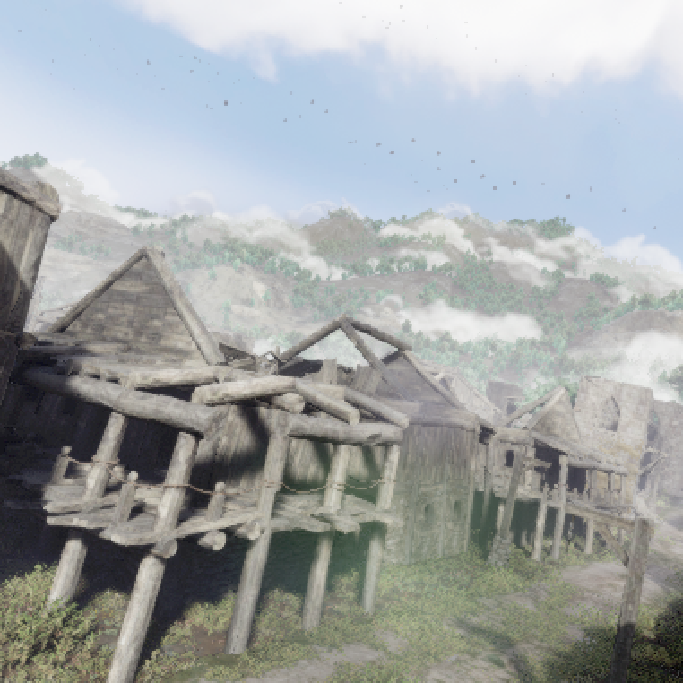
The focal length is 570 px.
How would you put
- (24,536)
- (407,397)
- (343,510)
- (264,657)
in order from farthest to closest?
1. (407,397)
2. (24,536)
3. (343,510)
4. (264,657)

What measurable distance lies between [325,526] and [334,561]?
19.1ft

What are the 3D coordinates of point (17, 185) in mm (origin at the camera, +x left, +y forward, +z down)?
(5940, 11743, -2965)

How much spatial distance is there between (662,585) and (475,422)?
12.8 metres

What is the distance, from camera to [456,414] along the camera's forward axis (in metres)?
24.1

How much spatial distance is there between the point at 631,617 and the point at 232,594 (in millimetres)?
9709

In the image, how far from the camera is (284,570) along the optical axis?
1682 centimetres

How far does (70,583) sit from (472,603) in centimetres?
1088

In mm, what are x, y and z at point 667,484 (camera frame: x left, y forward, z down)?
(-38714, 63564, 17064)

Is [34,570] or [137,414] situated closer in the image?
[137,414]

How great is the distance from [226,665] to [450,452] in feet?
44.3

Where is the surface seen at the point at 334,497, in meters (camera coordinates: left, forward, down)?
(0.04, 14.89, 3.90)

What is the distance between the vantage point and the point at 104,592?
14719 millimetres

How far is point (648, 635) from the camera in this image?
19.0m

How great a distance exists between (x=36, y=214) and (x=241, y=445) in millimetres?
6991

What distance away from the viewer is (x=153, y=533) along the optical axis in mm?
11273

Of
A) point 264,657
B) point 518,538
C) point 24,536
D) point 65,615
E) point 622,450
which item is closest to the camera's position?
point 65,615

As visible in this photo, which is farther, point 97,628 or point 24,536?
point 24,536

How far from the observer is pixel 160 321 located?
17.2 meters

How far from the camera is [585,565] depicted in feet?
89.6

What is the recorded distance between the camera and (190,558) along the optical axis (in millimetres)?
14312

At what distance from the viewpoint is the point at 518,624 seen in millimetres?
17096

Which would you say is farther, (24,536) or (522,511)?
(522,511)
